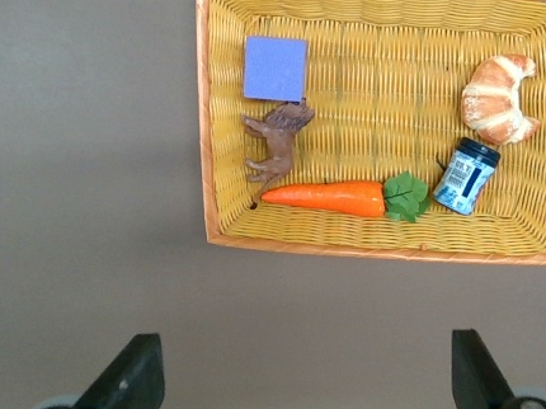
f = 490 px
> What's the depth to the yellow basket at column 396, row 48 in mm?
549
> How much further along its pointing direction must the tool tip go to reach the level of the golden croissant in mm?
359
> Work out how much the end effector should move sideways and vertically to point at the small dark-lidded blue jar. (in mm)
right: 154; up: 12
> What is the purple cube's position relative to the fingertips, in the tool frame in mm?
left: 52; up: 119; forward: 345
> To grab the golden croissant, do I steer left or right?
right
> For alignment with the yellow basket, is a rightward move of the end effector required?
yes
